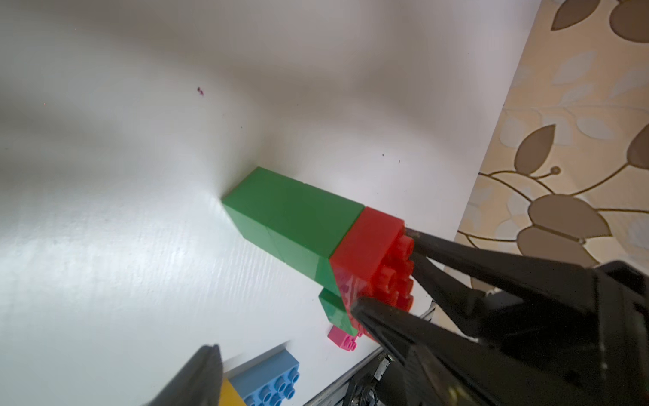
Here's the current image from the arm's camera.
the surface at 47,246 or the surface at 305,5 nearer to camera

The surface at 47,246.

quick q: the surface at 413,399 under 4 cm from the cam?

No.

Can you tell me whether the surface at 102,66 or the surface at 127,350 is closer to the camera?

The surface at 102,66.

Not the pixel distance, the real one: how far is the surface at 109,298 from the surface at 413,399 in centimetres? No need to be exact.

14 cm.

